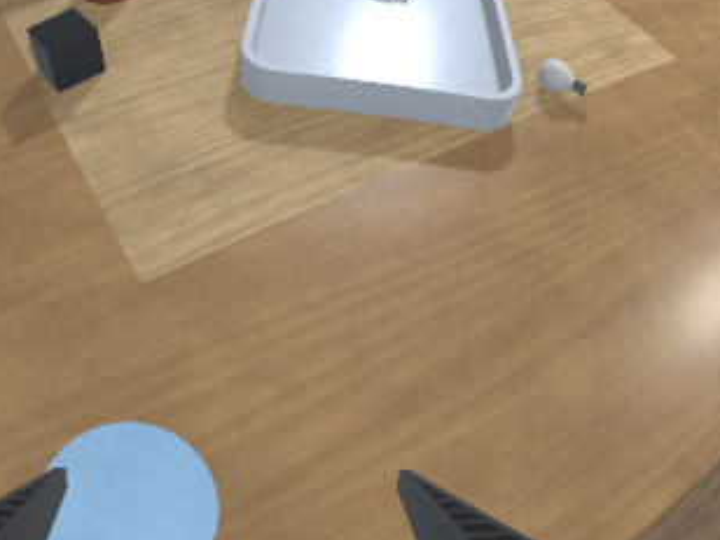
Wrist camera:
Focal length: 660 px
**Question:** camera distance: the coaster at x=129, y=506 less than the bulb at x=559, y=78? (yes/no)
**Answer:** Yes

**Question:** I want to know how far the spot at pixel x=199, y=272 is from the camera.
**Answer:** 36.9 centimeters

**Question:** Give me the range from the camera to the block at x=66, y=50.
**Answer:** 41.8 centimeters

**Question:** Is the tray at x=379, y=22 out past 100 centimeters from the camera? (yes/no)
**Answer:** No

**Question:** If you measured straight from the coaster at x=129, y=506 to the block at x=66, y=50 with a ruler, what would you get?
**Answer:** 32.0 centimeters

